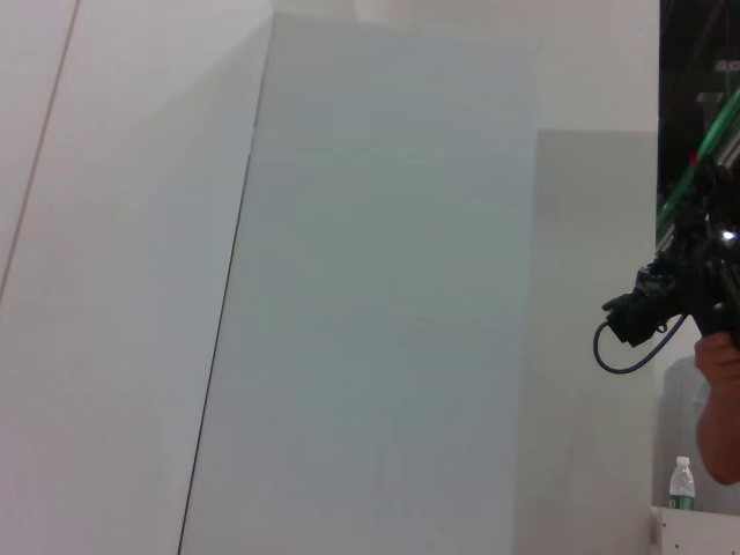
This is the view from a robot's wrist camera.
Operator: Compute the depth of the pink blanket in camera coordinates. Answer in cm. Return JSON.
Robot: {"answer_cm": null}
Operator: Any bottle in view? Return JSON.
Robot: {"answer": true}
